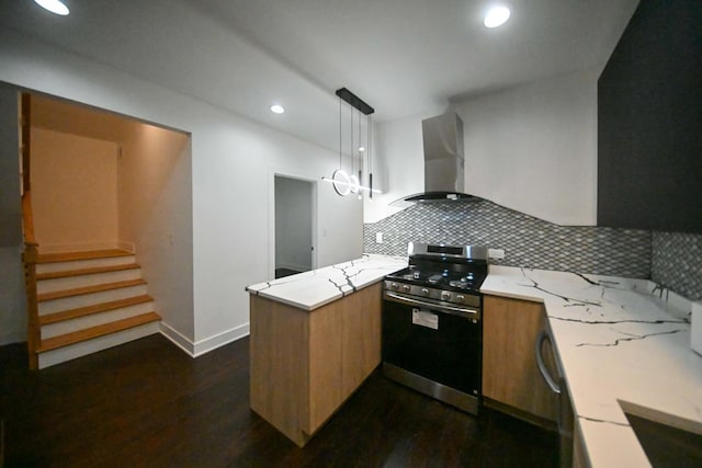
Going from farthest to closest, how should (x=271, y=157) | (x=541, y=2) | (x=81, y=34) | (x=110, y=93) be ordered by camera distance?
1. (x=271, y=157)
2. (x=110, y=93)
3. (x=81, y=34)
4. (x=541, y=2)

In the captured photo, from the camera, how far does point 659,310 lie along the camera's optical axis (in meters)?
1.32

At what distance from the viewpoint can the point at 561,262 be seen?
1972 millimetres

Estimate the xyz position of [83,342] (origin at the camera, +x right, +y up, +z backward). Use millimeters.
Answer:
(-2652, -1078, -2383)

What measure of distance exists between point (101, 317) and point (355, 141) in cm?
370

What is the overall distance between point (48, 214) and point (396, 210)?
16.7ft

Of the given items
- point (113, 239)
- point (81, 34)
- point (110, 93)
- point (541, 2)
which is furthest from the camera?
point (113, 239)

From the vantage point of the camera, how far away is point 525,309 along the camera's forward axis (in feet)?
5.04

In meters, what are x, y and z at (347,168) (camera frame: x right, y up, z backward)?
(-0.07, 1.22, -4.43)

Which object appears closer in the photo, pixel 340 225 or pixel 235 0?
pixel 235 0

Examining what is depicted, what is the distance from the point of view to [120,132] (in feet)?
12.0

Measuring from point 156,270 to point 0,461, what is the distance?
1941 millimetres

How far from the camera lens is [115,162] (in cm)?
409

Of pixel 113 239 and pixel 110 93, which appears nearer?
pixel 110 93

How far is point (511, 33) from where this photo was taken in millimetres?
1521

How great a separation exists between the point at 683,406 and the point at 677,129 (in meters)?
0.87

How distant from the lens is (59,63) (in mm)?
1668

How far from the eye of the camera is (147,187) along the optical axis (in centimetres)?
316

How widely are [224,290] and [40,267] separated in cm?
224

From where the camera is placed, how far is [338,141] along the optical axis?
370 cm

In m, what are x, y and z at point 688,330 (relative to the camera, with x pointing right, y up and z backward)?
(1.53, -0.44, -1.09)

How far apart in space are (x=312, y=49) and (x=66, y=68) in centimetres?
174

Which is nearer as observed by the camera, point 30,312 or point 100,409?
point 100,409
